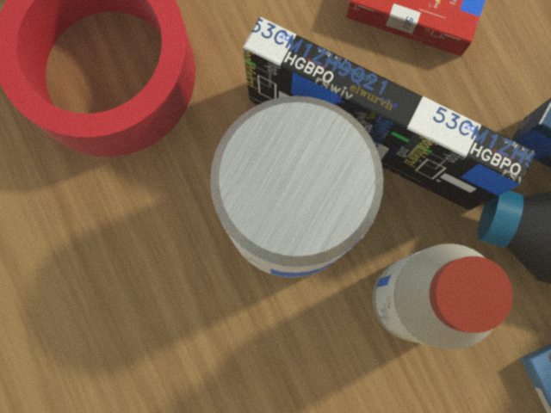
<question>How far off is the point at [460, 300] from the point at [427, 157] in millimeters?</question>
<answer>97</answer>
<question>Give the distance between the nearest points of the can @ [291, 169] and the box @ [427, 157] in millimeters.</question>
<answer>10</answer>
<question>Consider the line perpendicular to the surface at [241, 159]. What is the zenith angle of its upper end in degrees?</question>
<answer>0</answer>
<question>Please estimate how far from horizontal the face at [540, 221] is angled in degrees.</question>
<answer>29</answer>
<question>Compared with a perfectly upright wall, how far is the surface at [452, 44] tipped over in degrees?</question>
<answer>0</answer>
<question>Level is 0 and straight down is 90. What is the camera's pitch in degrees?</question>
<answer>82</answer>
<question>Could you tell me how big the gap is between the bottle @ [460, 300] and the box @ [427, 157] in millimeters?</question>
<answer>36</answer>
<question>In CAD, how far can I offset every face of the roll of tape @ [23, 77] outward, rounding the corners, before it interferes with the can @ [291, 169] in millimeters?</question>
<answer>47</answer>
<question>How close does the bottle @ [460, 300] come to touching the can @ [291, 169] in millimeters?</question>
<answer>24</answer>
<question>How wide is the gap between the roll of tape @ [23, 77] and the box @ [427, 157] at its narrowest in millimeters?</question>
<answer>34</answer>
